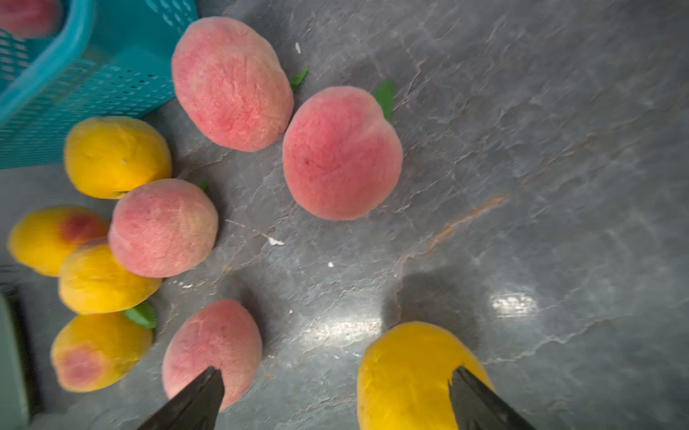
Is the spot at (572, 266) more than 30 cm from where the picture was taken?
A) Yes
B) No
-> B
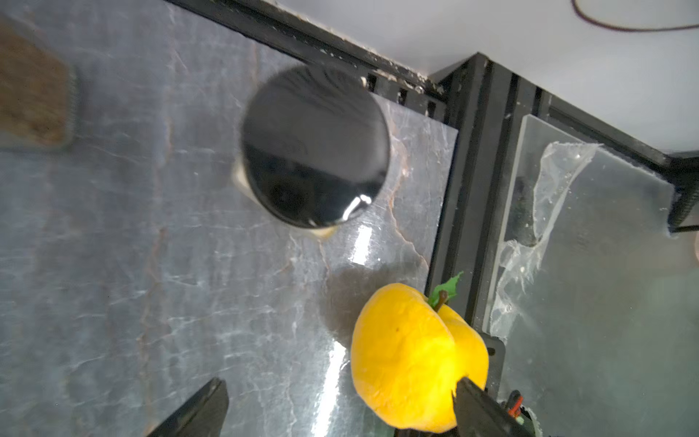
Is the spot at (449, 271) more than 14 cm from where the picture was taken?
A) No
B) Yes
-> B
